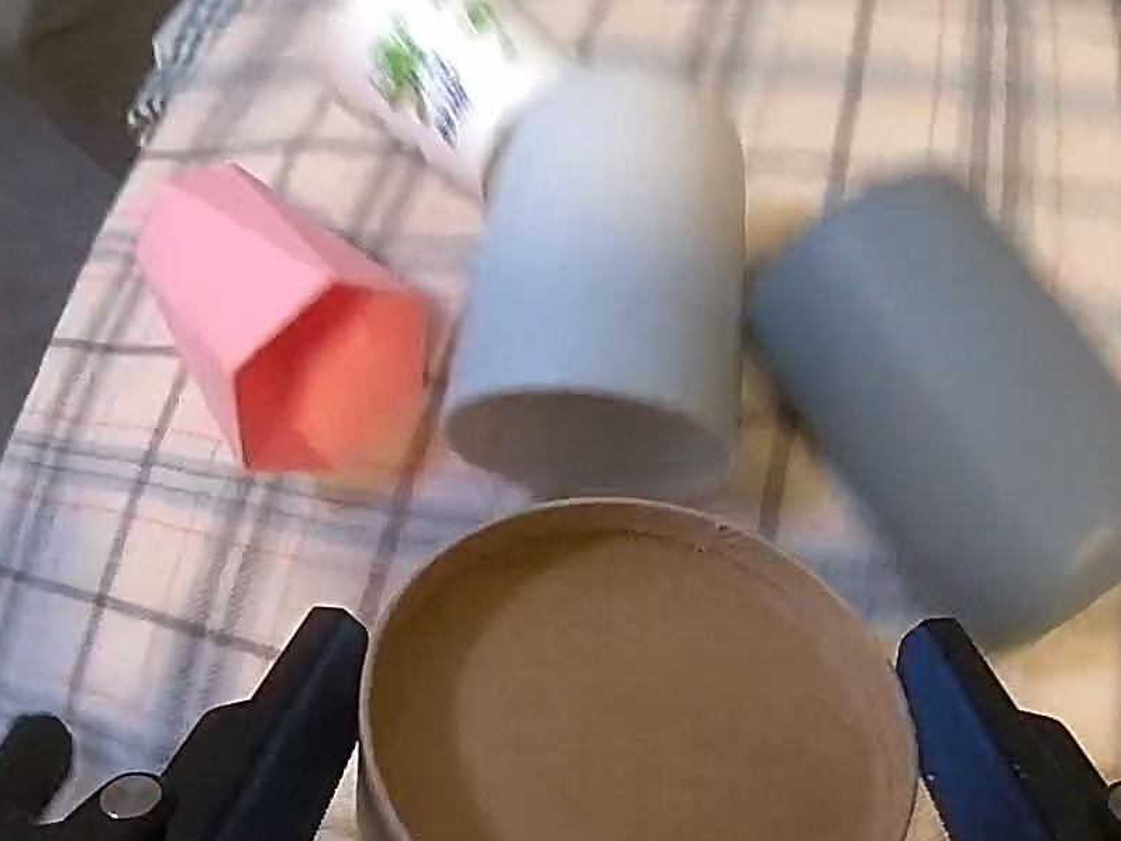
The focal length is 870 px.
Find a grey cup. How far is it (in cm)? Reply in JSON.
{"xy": [593, 372], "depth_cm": 17.7}
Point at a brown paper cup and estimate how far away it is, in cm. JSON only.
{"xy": [640, 761], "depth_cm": 10.3}
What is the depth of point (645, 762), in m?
0.103
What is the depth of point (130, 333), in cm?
28.7
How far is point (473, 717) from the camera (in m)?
0.105
